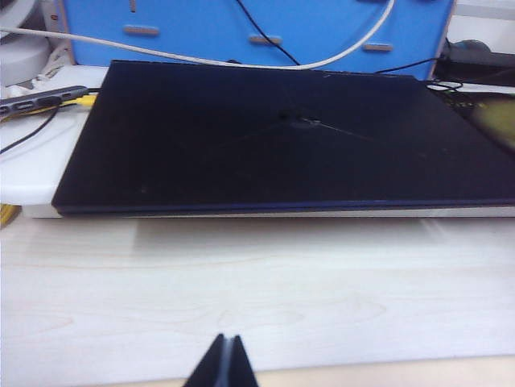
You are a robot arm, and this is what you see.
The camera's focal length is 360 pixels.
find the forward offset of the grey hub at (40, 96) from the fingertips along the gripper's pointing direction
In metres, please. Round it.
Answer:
0.26m
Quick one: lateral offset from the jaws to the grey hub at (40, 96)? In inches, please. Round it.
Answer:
7in left
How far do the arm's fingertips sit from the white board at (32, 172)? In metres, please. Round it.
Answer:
0.24m
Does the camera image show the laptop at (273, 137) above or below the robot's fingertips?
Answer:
above
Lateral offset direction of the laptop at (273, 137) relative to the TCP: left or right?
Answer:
right
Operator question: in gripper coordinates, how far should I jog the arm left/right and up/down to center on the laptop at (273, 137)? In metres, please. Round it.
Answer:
0.01m right and 0.02m down
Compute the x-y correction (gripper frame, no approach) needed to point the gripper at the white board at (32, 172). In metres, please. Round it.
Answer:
0.16m left and 0.04m down
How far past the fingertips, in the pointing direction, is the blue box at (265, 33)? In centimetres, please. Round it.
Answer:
43cm
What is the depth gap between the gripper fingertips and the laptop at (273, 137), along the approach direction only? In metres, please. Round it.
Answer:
0.21m
